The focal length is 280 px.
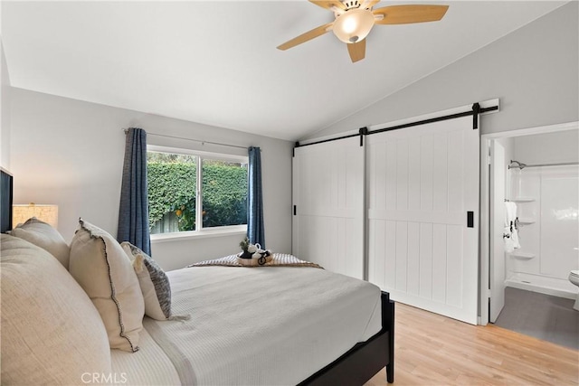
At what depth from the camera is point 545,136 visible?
4035mm

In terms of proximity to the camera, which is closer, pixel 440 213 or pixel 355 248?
pixel 440 213

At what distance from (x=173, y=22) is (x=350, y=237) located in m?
3.24

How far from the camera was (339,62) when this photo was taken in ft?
9.59

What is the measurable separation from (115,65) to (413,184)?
10.9 feet

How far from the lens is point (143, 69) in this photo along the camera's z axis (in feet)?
8.41

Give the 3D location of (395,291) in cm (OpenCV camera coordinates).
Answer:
(134, 124, 352)

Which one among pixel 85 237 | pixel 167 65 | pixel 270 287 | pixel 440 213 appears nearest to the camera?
pixel 85 237

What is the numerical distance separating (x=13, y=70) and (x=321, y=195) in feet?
12.0

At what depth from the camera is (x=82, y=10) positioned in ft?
6.23

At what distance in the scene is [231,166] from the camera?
4.27 meters

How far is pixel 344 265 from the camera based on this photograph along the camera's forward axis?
13.5 feet

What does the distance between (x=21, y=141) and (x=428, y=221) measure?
421cm

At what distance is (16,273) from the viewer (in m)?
0.71

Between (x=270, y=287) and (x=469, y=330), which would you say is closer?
(x=270, y=287)

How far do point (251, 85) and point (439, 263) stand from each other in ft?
9.52

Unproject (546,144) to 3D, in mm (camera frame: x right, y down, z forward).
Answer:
(3740, -710, 4055)

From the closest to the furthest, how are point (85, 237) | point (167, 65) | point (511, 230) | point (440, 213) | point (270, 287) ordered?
point (85, 237) → point (270, 287) → point (167, 65) → point (440, 213) → point (511, 230)

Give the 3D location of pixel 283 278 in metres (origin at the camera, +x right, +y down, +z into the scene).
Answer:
(-0.04, 0.64, 2.09)

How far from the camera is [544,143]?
4074 millimetres

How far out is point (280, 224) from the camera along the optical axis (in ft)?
15.5

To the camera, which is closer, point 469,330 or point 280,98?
point 469,330

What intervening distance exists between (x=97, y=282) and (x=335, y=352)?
1.22 m
